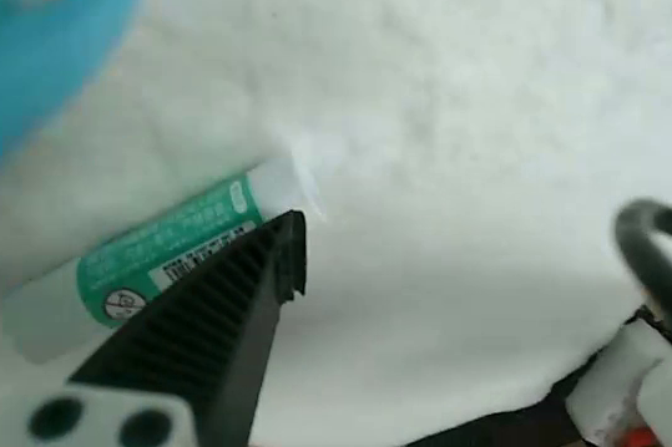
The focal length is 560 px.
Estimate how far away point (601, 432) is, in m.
0.24
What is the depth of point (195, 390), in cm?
8.4
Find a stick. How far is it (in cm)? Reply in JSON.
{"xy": [160, 243], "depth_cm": 13.9}
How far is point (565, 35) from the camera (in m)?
0.14
